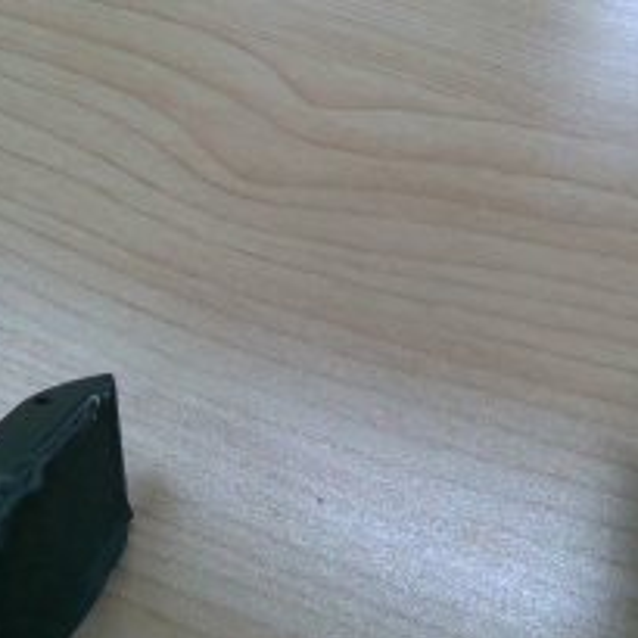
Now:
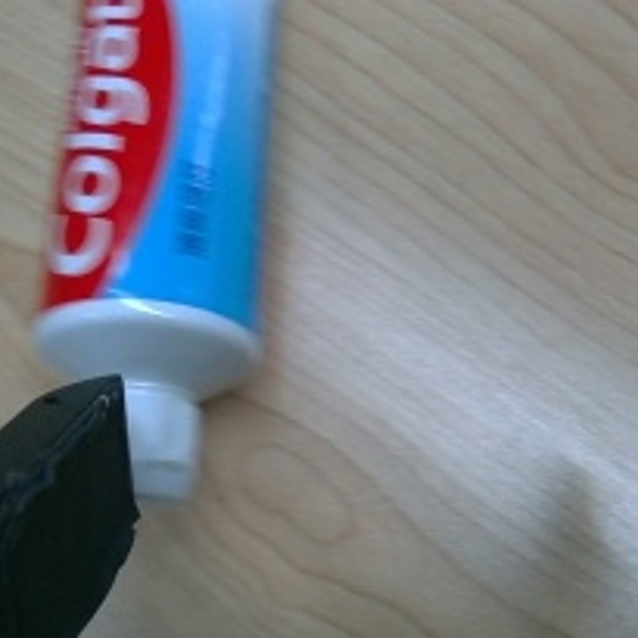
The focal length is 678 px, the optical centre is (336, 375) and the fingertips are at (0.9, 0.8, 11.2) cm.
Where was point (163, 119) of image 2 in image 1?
out of view
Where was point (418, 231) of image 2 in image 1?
[26, 276]
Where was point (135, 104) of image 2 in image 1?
out of view
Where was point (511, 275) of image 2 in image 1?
[135, 300]
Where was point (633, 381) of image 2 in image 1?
[283, 381]
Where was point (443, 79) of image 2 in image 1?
[50, 126]
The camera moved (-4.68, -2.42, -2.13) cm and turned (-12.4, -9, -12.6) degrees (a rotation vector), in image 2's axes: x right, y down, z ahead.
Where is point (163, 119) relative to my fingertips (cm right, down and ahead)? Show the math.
Same point in image 1: out of view, so can't triangulate
Estimated depth ≈ 11.9 cm
Right of the camera = (x − centre x) × depth ÷ focal length = (163 − 336) × 11.9 ÷ 678 = -3.0 cm
Down from the camera = (y − centre y) × depth ÷ focal length = (119 − 375) × 11.9 ÷ 678 = -4.5 cm
Offset = (right, down, depth) − fingertips = (-3.0, -4.5, 11.9) − (0.9, 0.8, 11.2) = (-3.9, -5.3, 0.7) cm
Would closing now pinch that exact spot? no
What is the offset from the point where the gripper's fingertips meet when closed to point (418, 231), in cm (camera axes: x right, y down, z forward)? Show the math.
Same point in image 1: (26, 276)
Lens distortion: small
Without the rotation = (26, 276) rotated by (12.4, 9, 12.6) degrees = (176, 74)
Parallax in x = 176 − 418 = -242 px
Pixels from centre = 176 − 336 = -160 px
Depth = (focal length × move right − pixels from centre × move ahead) ÷ parallax = (678 × (-4.68) − (-160) × (-2.13)) ÷ (-242) = (-3173.04 − 340.8) ÷ (-242) = -3513.84 ÷ (-242) = 14.5 cm
Right of the camera = (x − centre x) × depth ÷ focal length = (418 − 336) × 14.5 ÷ 678 = 1.8 cm
Down from the camera = (y − centre y) × depth ÷ focal length = (231 − 375) × 14.5 ÷ 678 = -3.1 cm
Offset = (right, down, depth) − fingertips = (1.8, -3.1, 14.5) − (0.9, 0.8, 11.2) = (0.9, -3.9, 3.3) cm
Would closing now pinch that exact spot? no
